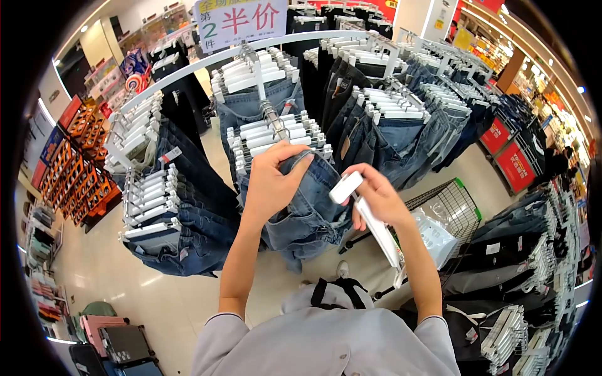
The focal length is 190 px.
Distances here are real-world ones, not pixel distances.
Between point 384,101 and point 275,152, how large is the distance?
27.65 inches

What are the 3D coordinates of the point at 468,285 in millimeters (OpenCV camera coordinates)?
(1103, 592, 891)

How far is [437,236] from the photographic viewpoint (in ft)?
3.539

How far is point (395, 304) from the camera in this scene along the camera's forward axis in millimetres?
1250

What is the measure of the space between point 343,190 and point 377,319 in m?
0.286

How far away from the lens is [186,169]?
0.643 meters

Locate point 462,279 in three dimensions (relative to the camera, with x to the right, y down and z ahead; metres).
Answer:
(1.078, 0.559, 0.946)

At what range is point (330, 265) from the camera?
5.201ft

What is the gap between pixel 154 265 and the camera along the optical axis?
569 millimetres

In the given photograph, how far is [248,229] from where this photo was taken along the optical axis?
0.274m

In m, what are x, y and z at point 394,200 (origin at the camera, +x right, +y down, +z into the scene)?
(0.149, 0.001, 0.315)

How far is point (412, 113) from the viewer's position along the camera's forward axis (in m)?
0.693

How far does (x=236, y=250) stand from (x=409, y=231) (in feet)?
1.031

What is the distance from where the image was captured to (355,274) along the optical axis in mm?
1461

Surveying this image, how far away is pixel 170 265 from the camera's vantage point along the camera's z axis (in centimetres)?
64.1

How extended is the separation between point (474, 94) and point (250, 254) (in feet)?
5.826

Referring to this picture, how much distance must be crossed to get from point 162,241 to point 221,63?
769 millimetres

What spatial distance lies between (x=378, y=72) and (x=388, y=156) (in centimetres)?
41.0
